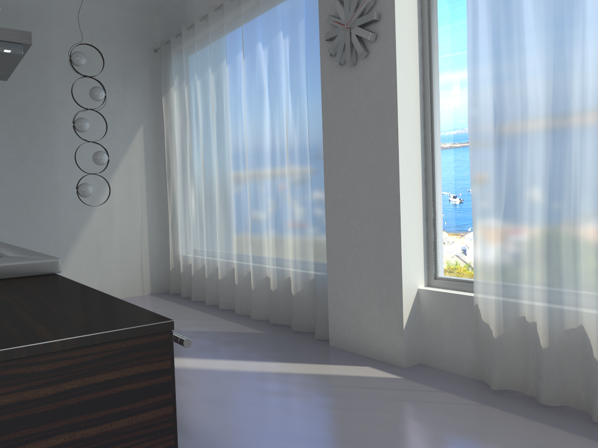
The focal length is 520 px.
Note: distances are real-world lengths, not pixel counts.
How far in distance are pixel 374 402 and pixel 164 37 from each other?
5352mm

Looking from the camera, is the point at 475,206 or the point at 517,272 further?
the point at 475,206

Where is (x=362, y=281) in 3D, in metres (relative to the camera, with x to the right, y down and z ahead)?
(0.44, 0.40, 3.60)

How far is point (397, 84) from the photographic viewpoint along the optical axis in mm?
3263

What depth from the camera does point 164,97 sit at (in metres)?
6.30

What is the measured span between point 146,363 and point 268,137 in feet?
12.0

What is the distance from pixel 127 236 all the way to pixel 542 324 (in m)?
5.03

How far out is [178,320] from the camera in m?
4.98

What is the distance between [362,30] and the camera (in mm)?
3407

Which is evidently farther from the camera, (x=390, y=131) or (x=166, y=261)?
(x=166, y=261)

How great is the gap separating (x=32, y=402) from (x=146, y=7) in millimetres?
6202

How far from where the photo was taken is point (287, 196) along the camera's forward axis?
4.46 metres

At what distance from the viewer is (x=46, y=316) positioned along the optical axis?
3.74ft

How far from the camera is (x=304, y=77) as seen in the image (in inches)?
165

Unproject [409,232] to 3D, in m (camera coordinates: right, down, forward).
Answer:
(0.71, 0.05, 3.34)

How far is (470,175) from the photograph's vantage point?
2992 mm

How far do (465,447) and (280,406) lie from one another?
0.98 m

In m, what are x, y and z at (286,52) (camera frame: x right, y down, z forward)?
(-0.10, -1.42, 4.26)

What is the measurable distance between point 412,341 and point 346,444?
1.20 metres

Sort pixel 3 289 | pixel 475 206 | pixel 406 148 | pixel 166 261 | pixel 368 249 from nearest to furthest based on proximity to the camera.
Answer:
pixel 3 289, pixel 475 206, pixel 406 148, pixel 368 249, pixel 166 261

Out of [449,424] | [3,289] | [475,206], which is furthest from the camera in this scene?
[475,206]

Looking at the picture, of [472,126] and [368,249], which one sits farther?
[368,249]

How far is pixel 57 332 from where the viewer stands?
3.22ft
